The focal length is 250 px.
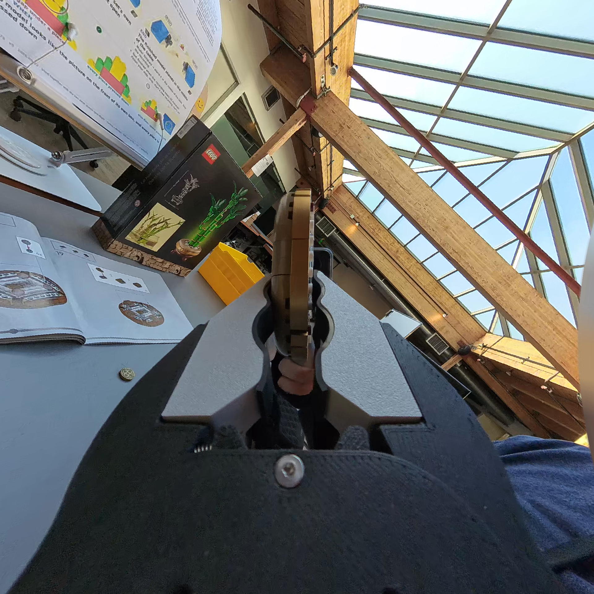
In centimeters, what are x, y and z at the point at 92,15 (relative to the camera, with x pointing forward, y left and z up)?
(31.9, 26.2, 36.1)

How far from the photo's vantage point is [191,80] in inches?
18.66

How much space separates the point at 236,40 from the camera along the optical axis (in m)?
4.015

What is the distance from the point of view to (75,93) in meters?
0.335

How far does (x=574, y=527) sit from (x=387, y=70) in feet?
20.507

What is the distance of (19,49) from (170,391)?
0.453 m

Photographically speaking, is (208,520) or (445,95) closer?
(208,520)

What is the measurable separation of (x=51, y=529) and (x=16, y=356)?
0.251m

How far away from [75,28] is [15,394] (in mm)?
429

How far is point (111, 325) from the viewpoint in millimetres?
312

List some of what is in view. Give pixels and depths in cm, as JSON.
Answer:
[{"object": "table", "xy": [48, 402], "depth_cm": 20.4}]

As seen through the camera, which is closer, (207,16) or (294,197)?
(294,197)

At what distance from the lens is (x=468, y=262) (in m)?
4.199

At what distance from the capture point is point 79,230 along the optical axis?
0.400 m

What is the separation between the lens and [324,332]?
0.336 feet

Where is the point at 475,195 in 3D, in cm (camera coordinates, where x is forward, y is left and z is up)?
(418.2, -300.3, 169.5)

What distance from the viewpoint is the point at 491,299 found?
418.5 centimetres

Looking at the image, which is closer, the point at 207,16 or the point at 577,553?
the point at 577,553
